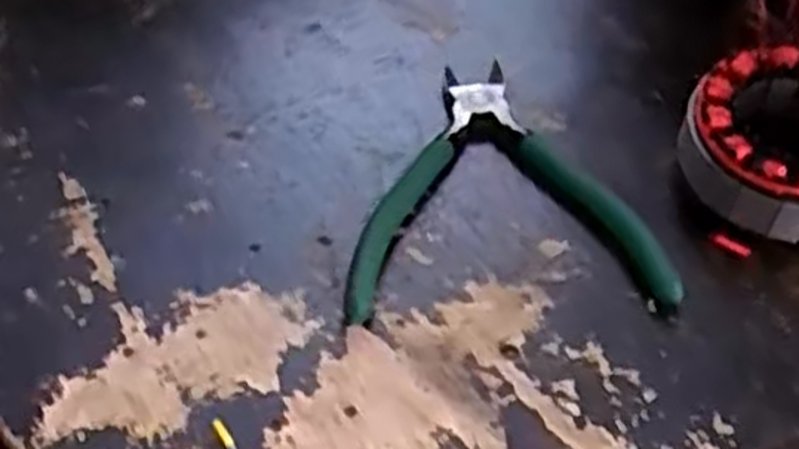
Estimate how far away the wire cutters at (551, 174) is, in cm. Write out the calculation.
Edges: (345, 281), (682, 281)
Real size ≈ 14.4 cm
Apparent size = 682 − 345 = 337 px
Focal length ≈ 1040 px
Depth = focal length × real size / apparent size = 1040 × 14.4 / 337 = 44.4 cm
